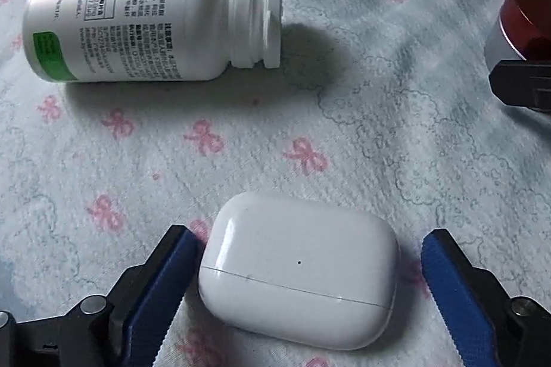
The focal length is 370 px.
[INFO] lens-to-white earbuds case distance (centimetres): 9
